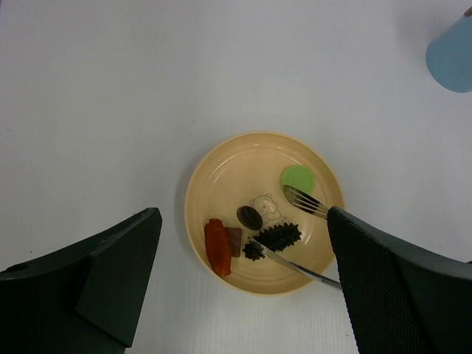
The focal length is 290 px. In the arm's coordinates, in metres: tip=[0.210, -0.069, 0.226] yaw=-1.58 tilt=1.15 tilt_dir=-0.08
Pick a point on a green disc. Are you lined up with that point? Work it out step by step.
Green disc: pixel (299, 177)
Where the gripper would land if lowered vertically: (217, 238)
Error right in the image: about 0.105 m
Error up in the image: about 0.081 m
Image right, in the arm's axes = (cos(yaw), sin(yaw)) = (cos(-1.58), sin(-1.58)) = (-0.009, -1.000)
Image up, in the arm's axes = (-sin(yaw), cos(yaw)) = (1.000, -0.009)
Move = error right * image right + error up * image up = 0.105 * (-0.009, -1.000) + 0.081 * (1.000, -0.009) = (0.080, -0.106) m
Goal = tip + move = (0.210, -0.069) + (0.080, -0.106) = (0.290, -0.175) m
Length of the move = sqrt(0.080^2 + (-0.106)^2) = 0.133 m
Lined up (within 0.02 m)? 0.133 >= 0.02, so no
